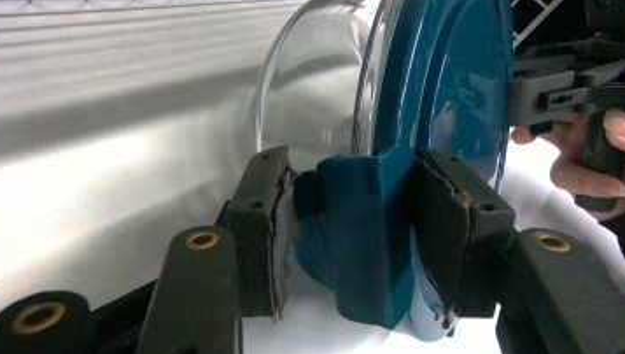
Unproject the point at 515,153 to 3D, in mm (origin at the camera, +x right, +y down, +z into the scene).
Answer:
(207, -24, 382)

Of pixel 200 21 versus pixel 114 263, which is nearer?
pixel 114 263

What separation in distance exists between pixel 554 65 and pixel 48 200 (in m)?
0.272

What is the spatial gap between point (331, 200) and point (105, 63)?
141 mm

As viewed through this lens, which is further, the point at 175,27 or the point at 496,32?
the point at 175,27

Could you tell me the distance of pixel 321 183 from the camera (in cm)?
10.0

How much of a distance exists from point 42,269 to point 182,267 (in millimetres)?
86

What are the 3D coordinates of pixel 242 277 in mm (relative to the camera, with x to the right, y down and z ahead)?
(-14, 20, 78)

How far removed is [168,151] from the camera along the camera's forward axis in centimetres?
16.7

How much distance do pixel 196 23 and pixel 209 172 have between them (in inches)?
4.27

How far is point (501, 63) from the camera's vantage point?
0.177 metres

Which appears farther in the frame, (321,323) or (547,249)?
(321,323)

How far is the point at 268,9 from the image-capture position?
0.915ft

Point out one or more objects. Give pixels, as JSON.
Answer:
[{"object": "smooth teal plastic lid", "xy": [447, 69]}]

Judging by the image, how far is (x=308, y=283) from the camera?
0.590 ft

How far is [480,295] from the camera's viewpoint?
7.7 centimetres

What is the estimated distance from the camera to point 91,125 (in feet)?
0.511

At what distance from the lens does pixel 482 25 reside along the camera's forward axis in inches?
6.18
